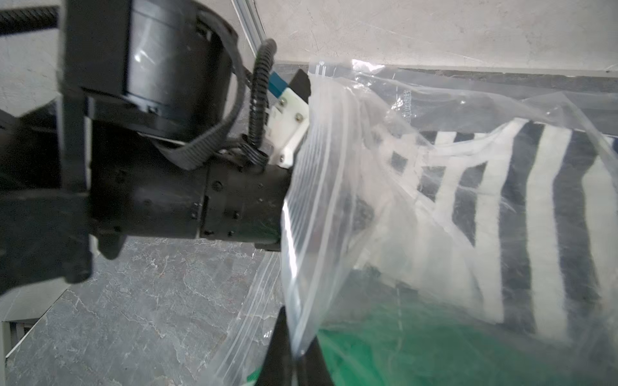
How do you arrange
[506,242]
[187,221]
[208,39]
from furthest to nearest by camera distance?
1. [506,242]
2. [187,221]
3. [208,39]

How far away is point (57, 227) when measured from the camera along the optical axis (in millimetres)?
74

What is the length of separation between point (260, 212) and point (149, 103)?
0.070 m

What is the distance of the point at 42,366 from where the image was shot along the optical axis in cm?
28.4

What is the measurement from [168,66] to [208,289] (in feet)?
0.831

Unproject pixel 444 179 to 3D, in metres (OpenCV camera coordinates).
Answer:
(0.159, -0.014, 0.237)

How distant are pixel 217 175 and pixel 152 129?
0.117 feet

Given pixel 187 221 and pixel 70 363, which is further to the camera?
pixel 70 363

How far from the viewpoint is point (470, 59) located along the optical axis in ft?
1.118

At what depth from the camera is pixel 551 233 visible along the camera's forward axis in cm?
18.4

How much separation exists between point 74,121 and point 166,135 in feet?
0.089

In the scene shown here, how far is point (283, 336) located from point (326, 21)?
51.3 cm

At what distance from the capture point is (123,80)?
0.078 metres

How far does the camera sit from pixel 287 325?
73 mm

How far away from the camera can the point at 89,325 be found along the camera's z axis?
11.63 inches

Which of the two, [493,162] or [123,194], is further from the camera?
[493,162]

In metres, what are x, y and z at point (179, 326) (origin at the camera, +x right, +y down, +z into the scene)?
(-0.142, 0.147, 0.256)

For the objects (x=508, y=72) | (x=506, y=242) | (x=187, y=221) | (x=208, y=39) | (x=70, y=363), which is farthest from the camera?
(x=508, y=72)

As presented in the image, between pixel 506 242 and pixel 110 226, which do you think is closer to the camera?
pixel 110 226

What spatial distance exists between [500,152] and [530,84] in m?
0.147

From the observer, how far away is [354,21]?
39.7cm

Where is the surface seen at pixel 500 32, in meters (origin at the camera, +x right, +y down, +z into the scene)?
(0.280, -0.209, 0.301)

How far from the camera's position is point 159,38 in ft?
0.253
